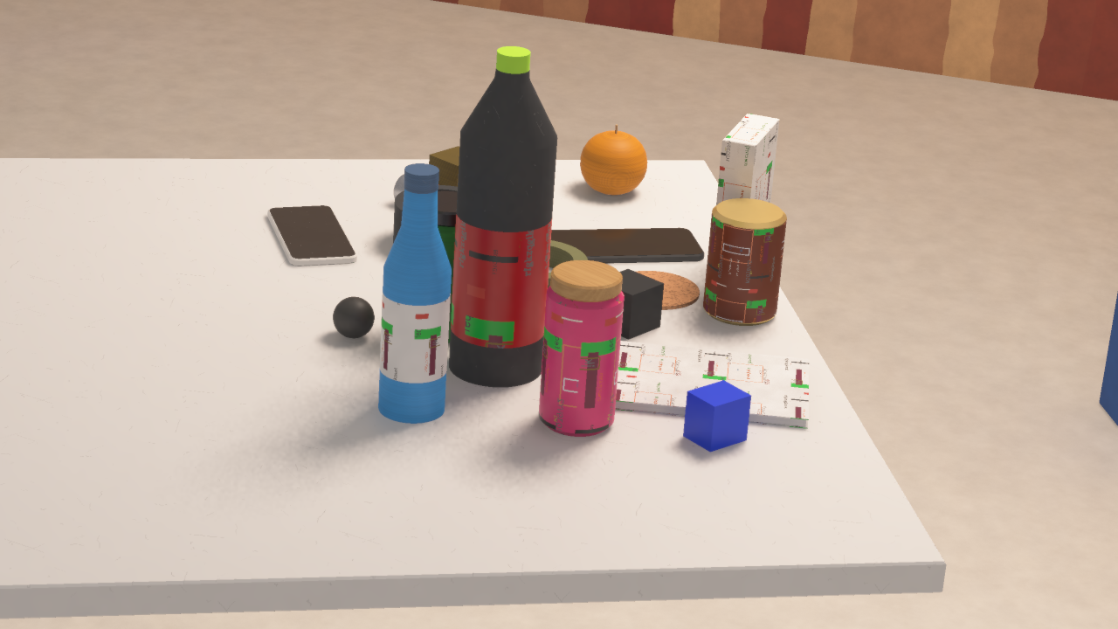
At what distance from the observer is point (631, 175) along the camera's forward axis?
8.955 ft

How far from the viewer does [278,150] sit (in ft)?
16.12

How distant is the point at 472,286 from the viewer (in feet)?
7.41

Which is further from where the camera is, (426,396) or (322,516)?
(426,396)

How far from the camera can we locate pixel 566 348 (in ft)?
7.12

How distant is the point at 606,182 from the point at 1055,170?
2.56 meters

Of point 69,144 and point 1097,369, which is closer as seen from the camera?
point 1097,369

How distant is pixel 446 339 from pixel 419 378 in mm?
43

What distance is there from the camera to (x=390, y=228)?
2.63 metres

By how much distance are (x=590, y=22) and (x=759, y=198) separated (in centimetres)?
334.9

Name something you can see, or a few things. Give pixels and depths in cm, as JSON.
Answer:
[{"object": "phone", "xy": [633, 245], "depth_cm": 261.0}, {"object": "jar", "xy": [581, 348], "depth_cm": 216.7}]

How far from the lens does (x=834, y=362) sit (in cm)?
415.5

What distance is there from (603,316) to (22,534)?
529 millimetres

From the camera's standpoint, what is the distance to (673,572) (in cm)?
200.3

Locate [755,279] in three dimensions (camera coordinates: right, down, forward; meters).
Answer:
(0.193, -0.035, 2.432)

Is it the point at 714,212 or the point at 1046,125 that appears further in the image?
the point at 1046,125

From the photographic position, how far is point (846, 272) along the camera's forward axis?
4.52 metres

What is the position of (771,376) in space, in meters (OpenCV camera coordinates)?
(0.200, 0.059, 2.327)
